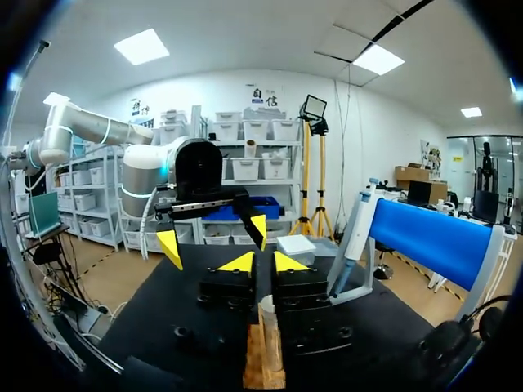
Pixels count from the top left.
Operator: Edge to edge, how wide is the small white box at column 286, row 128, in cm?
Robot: 27.4 cm.
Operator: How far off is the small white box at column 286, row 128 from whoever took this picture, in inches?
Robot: 70.2 in.
